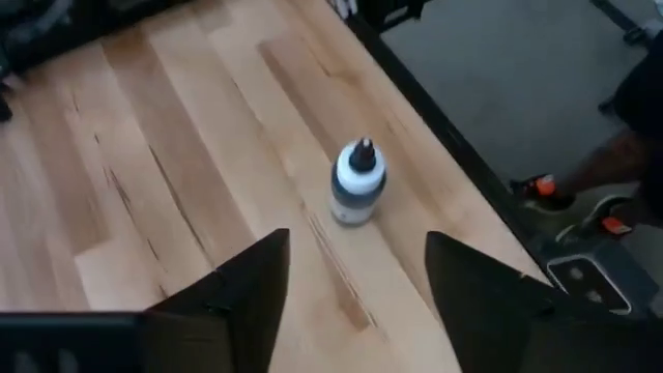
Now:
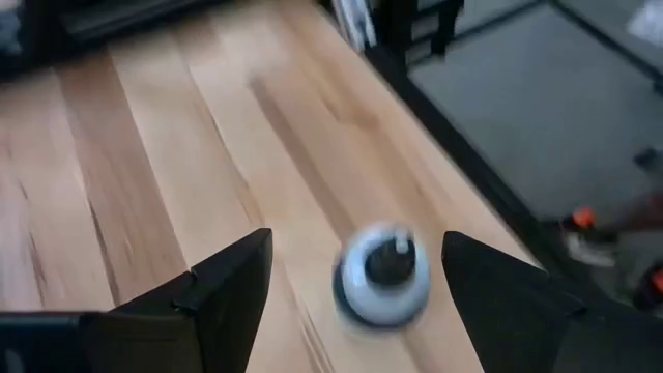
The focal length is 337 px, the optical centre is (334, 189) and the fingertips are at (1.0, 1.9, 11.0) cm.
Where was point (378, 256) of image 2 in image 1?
[357, 152]
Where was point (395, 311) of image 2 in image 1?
[368, 184]
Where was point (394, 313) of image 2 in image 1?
[368, 185]
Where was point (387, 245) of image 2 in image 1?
[359, 145]
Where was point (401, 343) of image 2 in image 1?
[378, 231]
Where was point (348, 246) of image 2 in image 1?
[337, 159]
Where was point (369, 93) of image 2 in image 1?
[352, 55]
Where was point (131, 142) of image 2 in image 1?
[170, 98]
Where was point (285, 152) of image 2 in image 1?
[289, 101]
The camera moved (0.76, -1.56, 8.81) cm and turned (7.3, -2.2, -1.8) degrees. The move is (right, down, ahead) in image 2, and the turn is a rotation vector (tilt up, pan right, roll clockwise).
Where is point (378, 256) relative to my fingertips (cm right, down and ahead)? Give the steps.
Same point in image 1: (357, 152)
Lens distortion: small
With the camera's turn undone = (357, 152) rotated by (-7.3, 2.2, 1.8) degrees = (370, 196)
Shift in y = 196 - 256 = -60 px
Pixels from centre = 196 - 189 = 7 px
Depth = (focal length · move down - pixels from centre · move ahead) / shift = (337 · (-1.56) - 7 · 8.81) / (-60) = (-525.72 - 61.67) / (-60) = -587.39 / (-60) = 9.8 cm
Right of the camera = (x - centre x) · depth / focal length = (378 - 334) · 9.8 / 337 = 1.3 cm
Down from the camera = (y - centre y) · depth / focal length = (256 - 189) · 9.8 / 337 = 1.9 cm
Offset = (right, down, depth) - fingertips = (1.3, 1.9, 9.8) - (1.0, 1.9, 11.0) = (0.3, 0.0, -1.2) cm
If I closed now, would that point be between the fingertips? yes
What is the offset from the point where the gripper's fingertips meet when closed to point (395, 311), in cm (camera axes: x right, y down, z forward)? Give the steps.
Same point in image 1: (368, 184)
Lens distortion: small
With the camera's turn undone = (368, 184) rotated by (-7.3, 2.2, 1.8) degrees = (381, 228)
Shift in y = 228 - 311 = -83 px
Pixels from centre = 228 - 189 = 39 px
Depth = (focal length · move down - pixels from centre · move ahead) / shift = (337 · (-1.56) - 39 · 8.81) / (-83) = (-525.72 - 343.59) / (-83) = -869.31 / (-83) = 10.5 cm
Right of the camera = (x - centre x) · depth / focal length = (395 - 334) · 10.5 / 337 = 1.9 cm
Down from the camera = (y - centre y) · depth / focal length = (311 - 189) · 10.5 / 337 = 3.8 cm
Offset = (right, down, depth) - fingertips = (1.9, 3.8, 10.5) - (1.0, 1.9, 11.0) = (0.9, 1.9, -0.5) cm
If I closed now, would that point be between the fingertips? maybe
